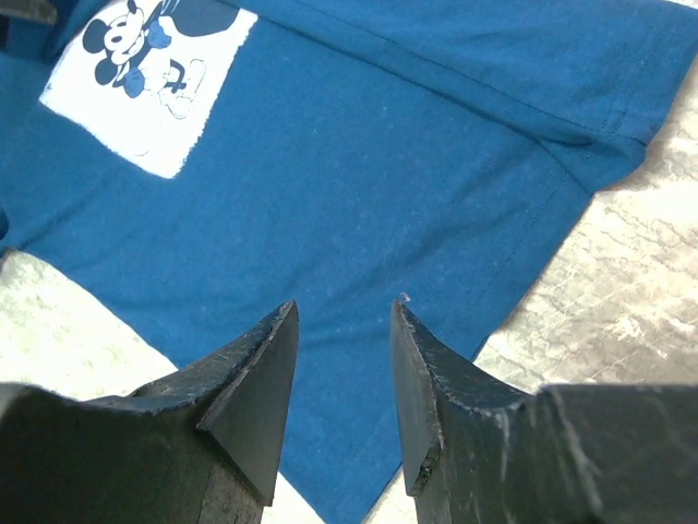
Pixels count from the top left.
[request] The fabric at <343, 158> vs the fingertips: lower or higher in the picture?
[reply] higher
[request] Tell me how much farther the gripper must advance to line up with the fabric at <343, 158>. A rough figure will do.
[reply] 16 cm
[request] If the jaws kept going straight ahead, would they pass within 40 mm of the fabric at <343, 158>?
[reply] no
